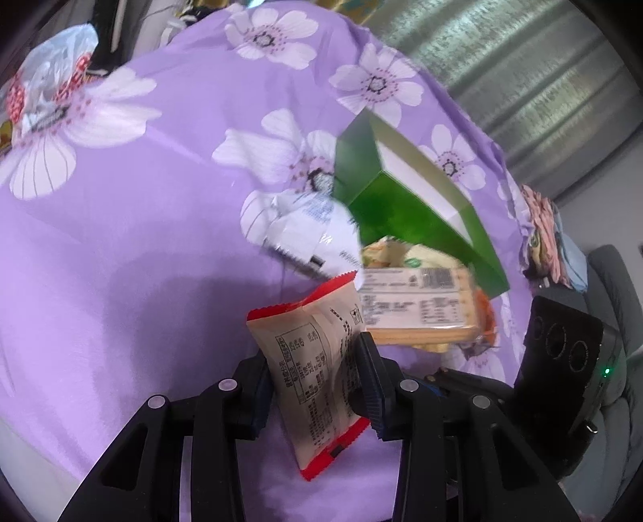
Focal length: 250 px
Camera distance of the spot at (x=193, y=191)? In inches, please. Round it.
6
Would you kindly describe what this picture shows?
A black robotic gripper holds a beige packet with red ends above a purple floral cloth, with a green box and other packaged items nearby.
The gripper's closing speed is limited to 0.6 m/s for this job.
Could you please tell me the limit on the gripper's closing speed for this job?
The gripper's closing speed is limited to 0.6 m/s.
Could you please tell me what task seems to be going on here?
Picking up a snack packet
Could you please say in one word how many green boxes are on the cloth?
One
